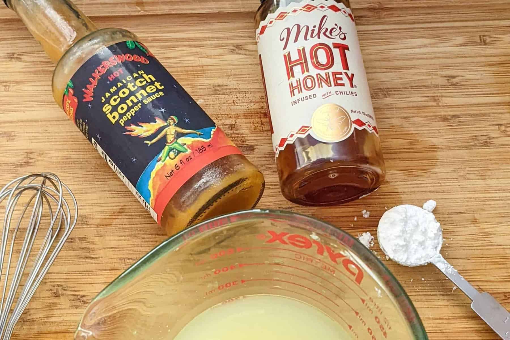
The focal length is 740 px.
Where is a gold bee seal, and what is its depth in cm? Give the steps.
Location: (331, 123)
Opposite edges: (313, 114), (350, 132)
Size in the image = √((350 - 313)² + (132 - 114)²) = 41 px
True size ≈ 2.3 cm
Distance = focal length × true size / size in the image = 740 × 2.3 / 41 = 41.5 cm
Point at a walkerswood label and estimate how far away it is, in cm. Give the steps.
Location: (143, 123)
Opposite edges: (88, 60), (191, 177)
Size in the image = √((191 - 88)² + (177 - 60)²) = 156 px
True size ≈ 8.5 cm
Distance = focal length × true size / size in the image = 740 × 8.5 / 156 = 40.3 cm
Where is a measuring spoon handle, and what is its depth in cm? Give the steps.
Location: (455, 276)
Opposite edges: (434, 257), (476, 296)
Size in the image = √((476 - 434)² + (296 - 257)²) = 57 px
True size ≈ 3.2 cm
Distance = focal length × true size / size in the image = 740 × 3.2 / 57 = 41.5 cm
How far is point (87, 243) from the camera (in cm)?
43.5
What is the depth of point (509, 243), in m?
0.431
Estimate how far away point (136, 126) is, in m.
0.402
